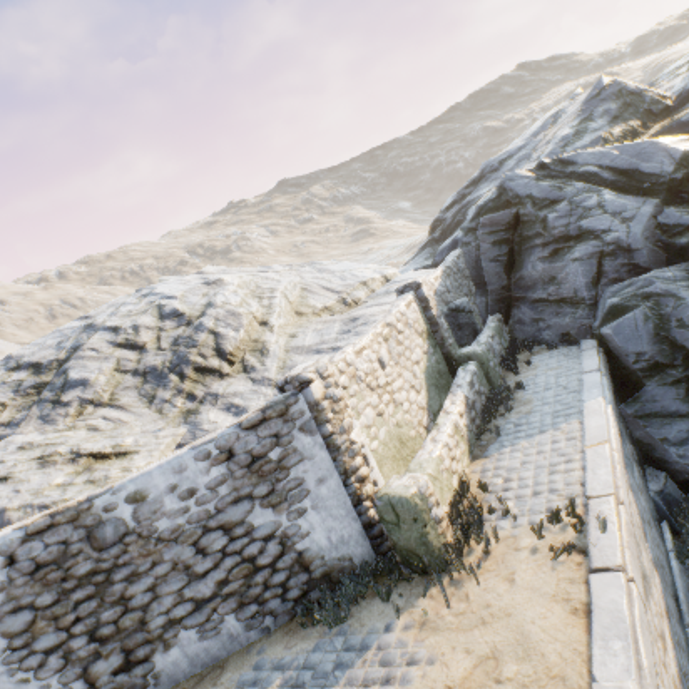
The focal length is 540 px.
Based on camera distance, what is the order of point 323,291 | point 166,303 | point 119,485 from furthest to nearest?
point 323,291
point 166,303
point 119,485

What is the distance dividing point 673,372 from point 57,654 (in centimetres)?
1227

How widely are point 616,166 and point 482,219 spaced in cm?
383

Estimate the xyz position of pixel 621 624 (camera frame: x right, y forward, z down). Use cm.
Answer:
(274, 573, 273)

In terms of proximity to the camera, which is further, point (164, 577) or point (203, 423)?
point (203, 423)

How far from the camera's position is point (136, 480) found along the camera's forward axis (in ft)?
25.8

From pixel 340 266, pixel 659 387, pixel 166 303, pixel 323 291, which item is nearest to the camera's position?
pixel 659 387

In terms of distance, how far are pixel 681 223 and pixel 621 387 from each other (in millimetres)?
4194

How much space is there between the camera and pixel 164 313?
17.7 meters

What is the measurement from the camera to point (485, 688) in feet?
19.5

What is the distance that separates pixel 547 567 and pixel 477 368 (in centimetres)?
605

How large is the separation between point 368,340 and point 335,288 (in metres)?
11.2

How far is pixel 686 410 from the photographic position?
456 inches

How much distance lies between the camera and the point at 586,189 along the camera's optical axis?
46.7ft

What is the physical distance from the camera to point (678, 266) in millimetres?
12224

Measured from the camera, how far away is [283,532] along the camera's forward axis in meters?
8.28

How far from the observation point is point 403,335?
11900mm

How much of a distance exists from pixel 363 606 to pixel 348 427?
2.42 m

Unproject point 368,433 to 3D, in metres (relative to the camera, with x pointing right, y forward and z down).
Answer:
(0.40, 9.26, 1.45)

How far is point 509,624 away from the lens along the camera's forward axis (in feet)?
21.5

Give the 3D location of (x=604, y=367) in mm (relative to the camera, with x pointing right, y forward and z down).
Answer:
(5677, 11918, 426)

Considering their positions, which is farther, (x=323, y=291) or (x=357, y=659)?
(x=323, y=291)

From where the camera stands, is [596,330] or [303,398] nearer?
[303,398]
